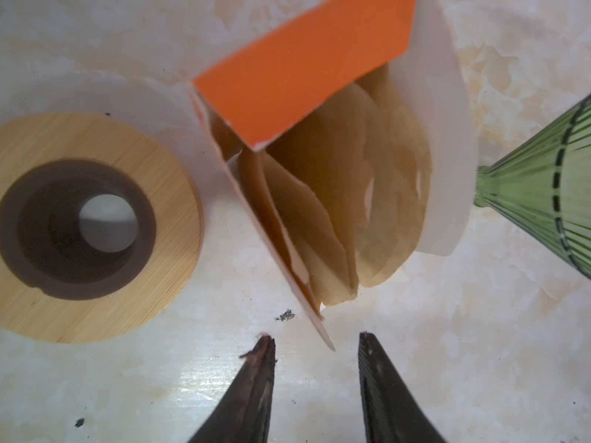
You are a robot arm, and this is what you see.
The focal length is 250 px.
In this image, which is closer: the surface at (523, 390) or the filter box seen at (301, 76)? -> filter box seen at (301, 76)
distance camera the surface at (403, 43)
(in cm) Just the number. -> 5
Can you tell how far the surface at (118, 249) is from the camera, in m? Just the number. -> 0.15
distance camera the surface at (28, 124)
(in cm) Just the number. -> 11
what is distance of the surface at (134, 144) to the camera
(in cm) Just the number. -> 12
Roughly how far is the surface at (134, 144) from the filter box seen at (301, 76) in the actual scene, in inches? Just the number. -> 4
